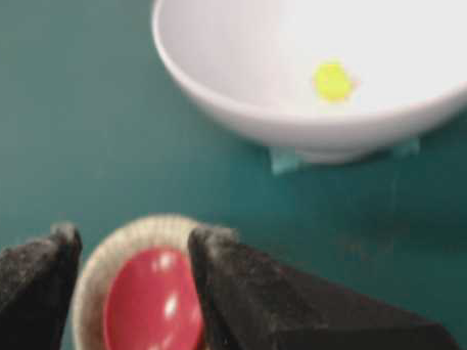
which nearer the white bowl vs the red-pink spoon - the red-pink spoon
the tiny yellow hexagonal prism block breadth - 1.6 cm
